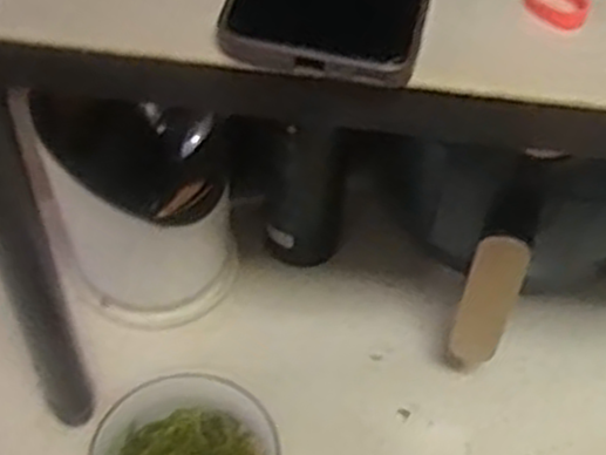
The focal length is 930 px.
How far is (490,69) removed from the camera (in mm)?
369

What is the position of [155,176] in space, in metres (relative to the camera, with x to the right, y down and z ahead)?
(-0.096, -0.033, 0.612)

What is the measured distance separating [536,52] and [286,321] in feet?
1.133

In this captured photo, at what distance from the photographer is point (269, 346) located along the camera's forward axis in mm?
659

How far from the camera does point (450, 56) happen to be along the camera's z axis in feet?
1.209

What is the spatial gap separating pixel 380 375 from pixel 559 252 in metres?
0.152

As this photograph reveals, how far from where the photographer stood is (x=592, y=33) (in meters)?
0.387

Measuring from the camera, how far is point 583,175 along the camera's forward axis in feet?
1.803

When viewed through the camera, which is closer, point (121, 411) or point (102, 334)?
point (121, 411)

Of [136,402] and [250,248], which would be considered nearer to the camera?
[136,402]

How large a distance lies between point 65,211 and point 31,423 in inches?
5.67

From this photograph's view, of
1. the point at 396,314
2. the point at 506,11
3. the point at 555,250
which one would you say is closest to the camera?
the point at 506,11

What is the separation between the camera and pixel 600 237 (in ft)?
2.103

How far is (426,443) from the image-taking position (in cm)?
62.4

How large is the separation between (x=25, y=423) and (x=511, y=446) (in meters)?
0.331

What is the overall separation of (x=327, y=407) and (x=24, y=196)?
0.259 m

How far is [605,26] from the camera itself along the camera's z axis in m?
0.391

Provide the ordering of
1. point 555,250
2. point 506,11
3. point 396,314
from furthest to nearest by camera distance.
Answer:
1. point 396,314
2. point 555,250
3. point 506,11

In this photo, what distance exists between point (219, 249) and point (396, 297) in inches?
5.62

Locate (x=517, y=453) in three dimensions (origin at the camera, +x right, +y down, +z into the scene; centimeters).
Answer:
(14.8, 15.5, 62.5)

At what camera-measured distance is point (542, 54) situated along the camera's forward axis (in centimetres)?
37.6

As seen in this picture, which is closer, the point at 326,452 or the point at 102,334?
the point at 326,452

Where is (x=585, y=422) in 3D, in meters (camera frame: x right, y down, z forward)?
(0.200, 0.138, 0.645)
